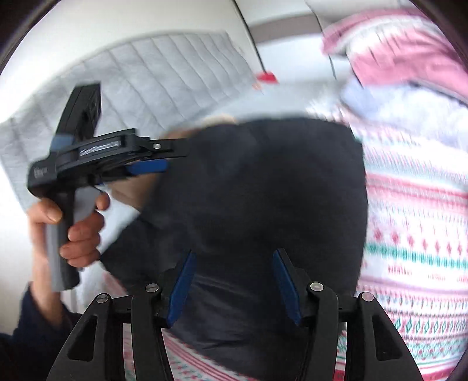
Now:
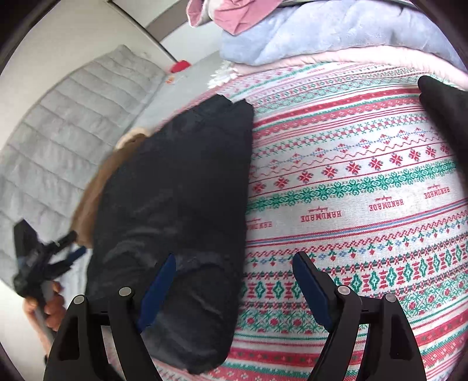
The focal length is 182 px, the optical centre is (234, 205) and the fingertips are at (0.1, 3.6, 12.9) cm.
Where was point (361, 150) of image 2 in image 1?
[438, 233]
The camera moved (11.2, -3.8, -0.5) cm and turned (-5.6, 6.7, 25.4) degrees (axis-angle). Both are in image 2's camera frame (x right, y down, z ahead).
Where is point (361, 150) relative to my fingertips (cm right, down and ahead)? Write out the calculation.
In image 1: (438, 233)
Lens distortion: too large to triangulate
Depth ≈ 16.0 cm
Right of the camera ≈ 14.2 cm
Down from the camera ≈ -6.1 cm
Offset = (right, down, depth) - fingertips = (14.2, -6.1, 16.0) - (0.1, 3.6, 12.9) = (14.1, -9.7, 3.1) cm
If I closed now, would that point be between the fingertips? no
